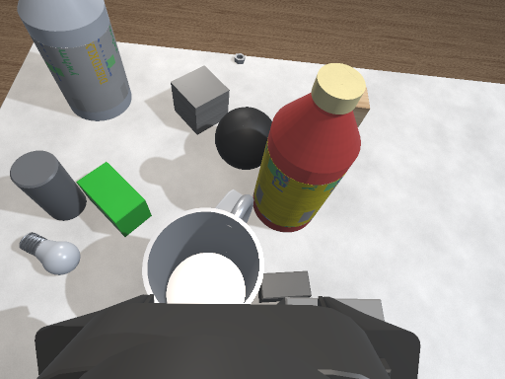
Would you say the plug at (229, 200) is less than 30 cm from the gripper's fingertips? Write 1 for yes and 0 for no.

1

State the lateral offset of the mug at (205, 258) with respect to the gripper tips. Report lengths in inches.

Left 1.5 in.

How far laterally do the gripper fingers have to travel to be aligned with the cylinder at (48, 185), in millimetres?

Left 155 mm.

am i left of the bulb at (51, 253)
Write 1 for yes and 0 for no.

0

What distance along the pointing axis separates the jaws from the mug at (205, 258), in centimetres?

14.9 cm.

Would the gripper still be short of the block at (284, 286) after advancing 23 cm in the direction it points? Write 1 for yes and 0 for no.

0

